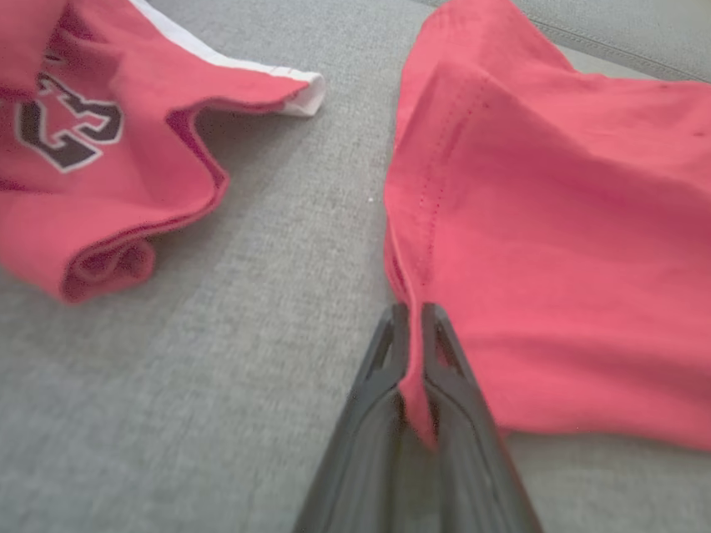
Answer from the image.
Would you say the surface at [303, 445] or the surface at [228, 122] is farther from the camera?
the surface at [228, 122]
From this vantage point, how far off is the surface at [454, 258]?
117 millimeters
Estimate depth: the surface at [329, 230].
123 millimeters
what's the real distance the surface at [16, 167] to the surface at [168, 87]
38 millimeters
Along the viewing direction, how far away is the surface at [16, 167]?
100 millimeters
